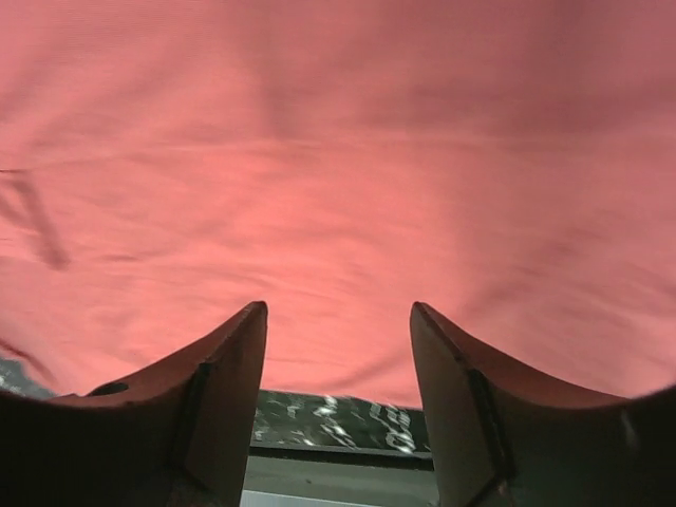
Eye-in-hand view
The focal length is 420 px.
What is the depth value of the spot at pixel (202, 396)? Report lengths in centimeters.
approx. 8.3 cm

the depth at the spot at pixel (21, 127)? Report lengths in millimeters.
approx. 220 mm

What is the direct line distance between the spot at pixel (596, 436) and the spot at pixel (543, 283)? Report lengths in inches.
approx. 7.8 in

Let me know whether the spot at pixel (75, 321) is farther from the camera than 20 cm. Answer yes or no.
yes

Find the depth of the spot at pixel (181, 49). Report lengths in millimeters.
approx. 176 mm

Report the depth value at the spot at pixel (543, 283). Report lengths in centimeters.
approx. 22.9 cm

